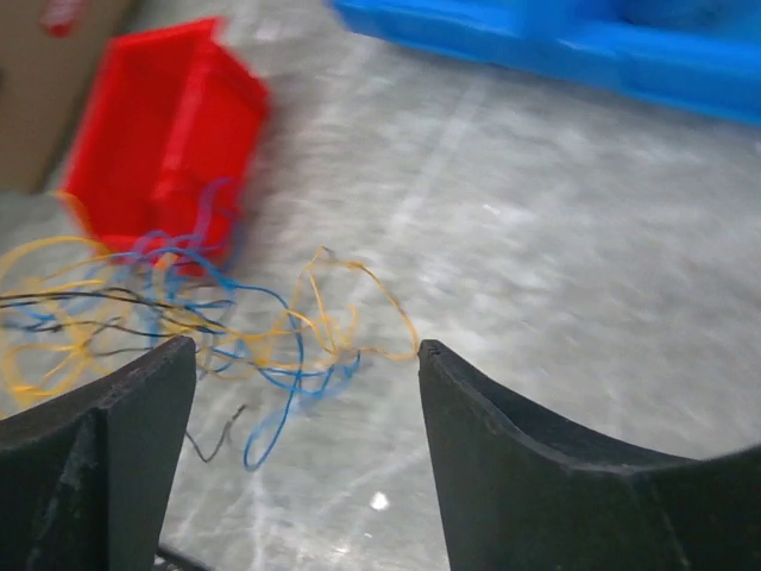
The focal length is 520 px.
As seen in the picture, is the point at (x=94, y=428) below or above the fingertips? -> In the picture, the point at (x=94, y=428) is below the fingertips.
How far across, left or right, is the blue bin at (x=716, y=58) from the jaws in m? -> 0.171 m right, approximately.
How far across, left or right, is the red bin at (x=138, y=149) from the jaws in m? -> 0.156 m left, approximately.
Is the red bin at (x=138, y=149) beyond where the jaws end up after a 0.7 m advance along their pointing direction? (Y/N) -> N
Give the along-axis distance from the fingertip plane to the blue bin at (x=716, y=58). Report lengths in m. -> 0.130 m from the fingertips.
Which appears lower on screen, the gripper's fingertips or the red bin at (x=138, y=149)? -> The gripper's fingertips are lower in the image.
